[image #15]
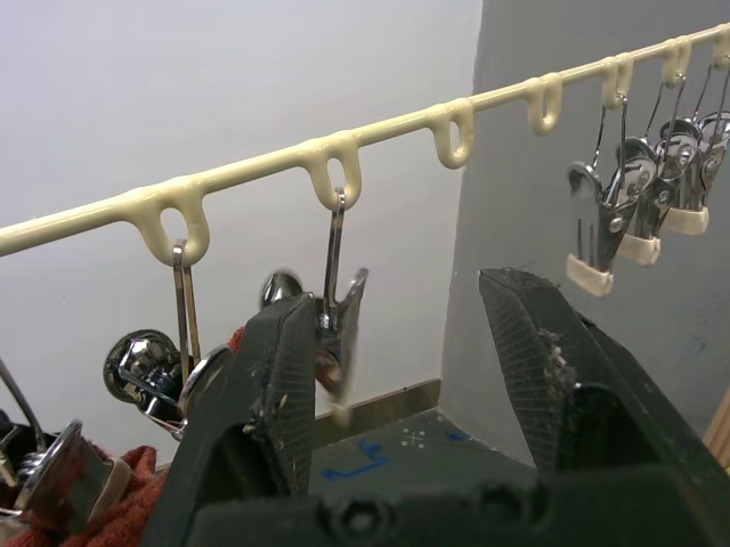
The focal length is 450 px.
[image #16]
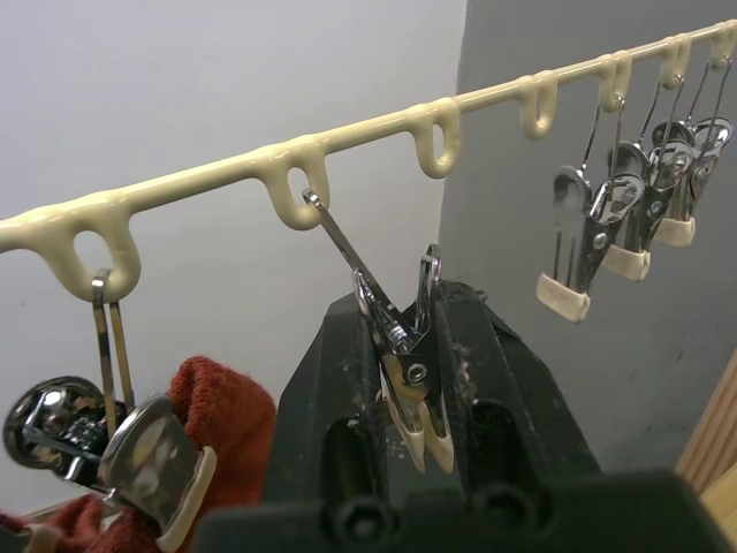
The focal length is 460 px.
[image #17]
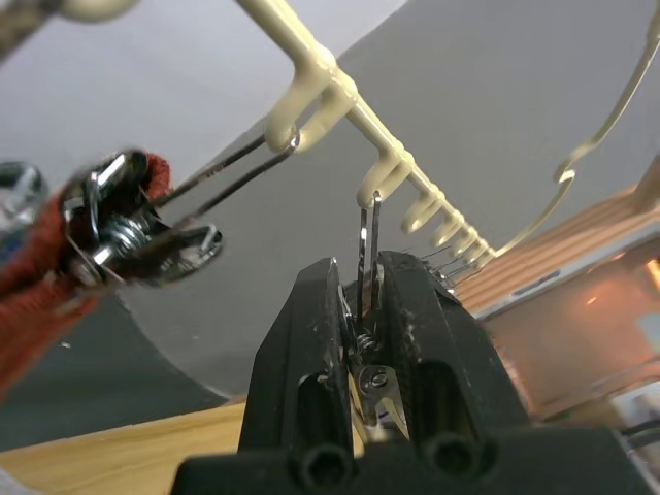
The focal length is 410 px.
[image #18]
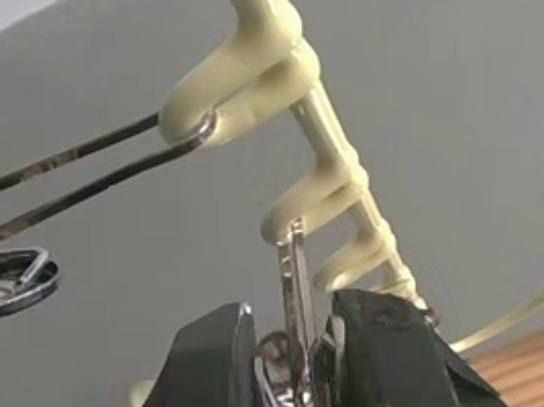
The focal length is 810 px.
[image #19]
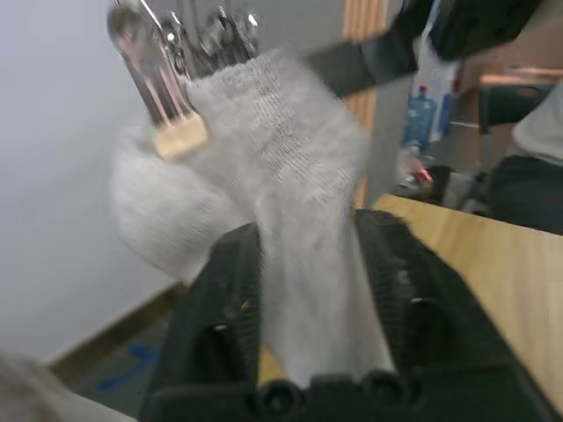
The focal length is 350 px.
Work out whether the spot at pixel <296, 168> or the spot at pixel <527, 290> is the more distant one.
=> I think the spot at pixel <527, 290>.
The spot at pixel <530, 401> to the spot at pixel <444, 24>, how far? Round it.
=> Somewhere around 12 cm.
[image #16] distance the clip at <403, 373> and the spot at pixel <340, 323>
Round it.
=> Looks like 2 cm.
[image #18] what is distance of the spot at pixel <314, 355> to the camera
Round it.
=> Approximately 10 cm.
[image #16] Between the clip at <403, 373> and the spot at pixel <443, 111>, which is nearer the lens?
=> The clip at <403, 373> sits closer.
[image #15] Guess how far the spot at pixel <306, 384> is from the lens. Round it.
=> 9 cm, roughly.
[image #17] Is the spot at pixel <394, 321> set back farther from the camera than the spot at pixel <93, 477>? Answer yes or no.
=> no
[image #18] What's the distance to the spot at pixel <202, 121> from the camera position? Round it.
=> I'd estimate 9 cm.
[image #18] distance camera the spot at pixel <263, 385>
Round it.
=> I'd say 9 cm.
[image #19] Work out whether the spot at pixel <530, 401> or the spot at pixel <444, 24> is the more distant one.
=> The spot at pixel <444, 24> is deeper.
